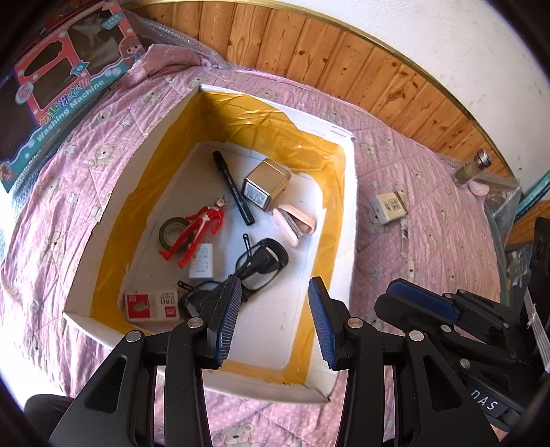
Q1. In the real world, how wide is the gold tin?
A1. Around 4.9 cm across.

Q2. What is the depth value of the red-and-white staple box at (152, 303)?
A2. 20.8 cm.

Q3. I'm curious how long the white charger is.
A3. Around 4.2 cm, longest side.

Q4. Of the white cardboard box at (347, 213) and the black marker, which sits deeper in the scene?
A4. The black marker lies farther out.

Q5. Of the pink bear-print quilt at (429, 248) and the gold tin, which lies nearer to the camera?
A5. The gold tin is nearer.

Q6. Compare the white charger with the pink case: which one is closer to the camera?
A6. the white charger

